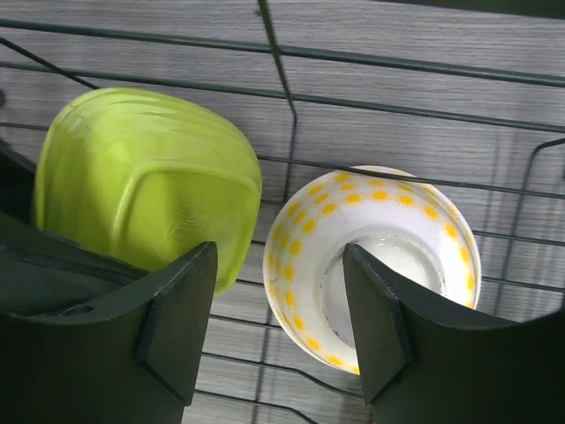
From the hand's current position, the lime green bowl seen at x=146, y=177 is to the left.
The camera is separated from the lime green bowl by 0.12 meters.
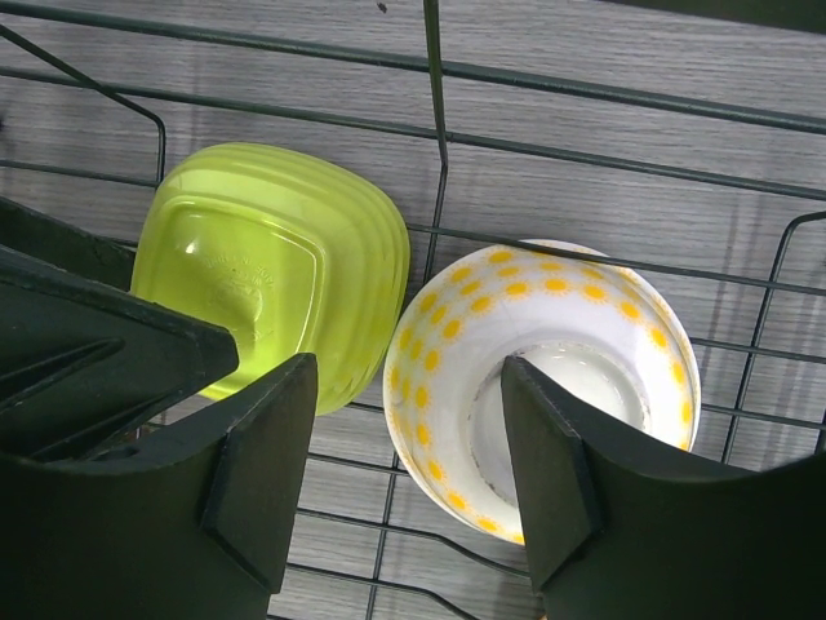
From the hand's current position, the lime green bowl seen at x=271, y=244 is to the left.
The camera is separated from the lime green bowl seen at x=271, y=244 by 0.15 meters.
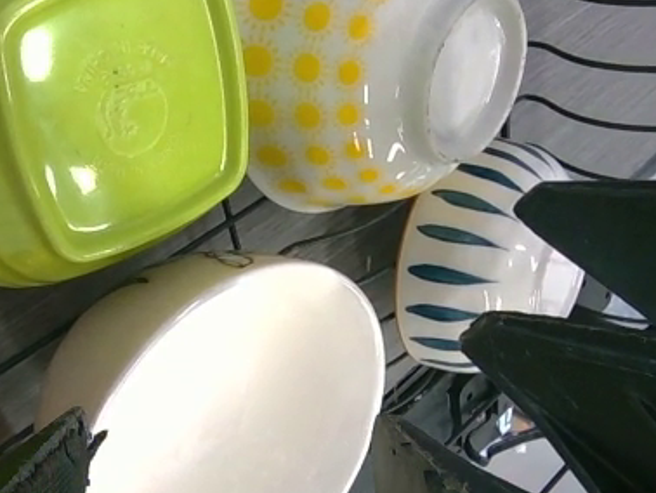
From the hand's current position, the yellow-dotted cream bowl seen at x=382, y=23 is to the right.
The camera is separated from the lime green bowl seen at x=32, y=80 by 0.13 meters.
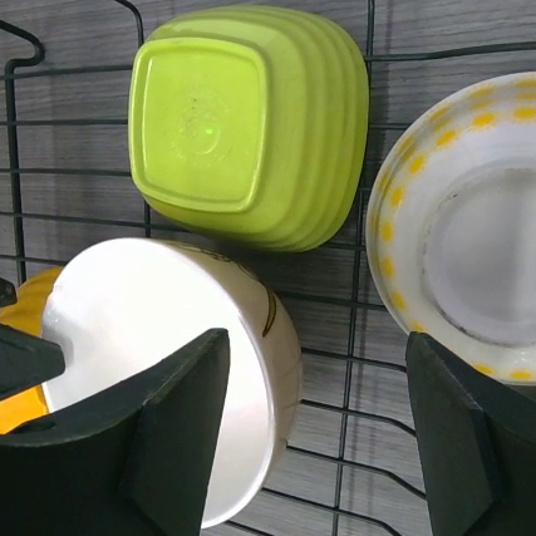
From the hand's current position, the lime-green bowl seen at x=249, y=96 is to the left.
The camera is separated from the lime-green bowl seen at x=249, y=96 by 0.17 meters.
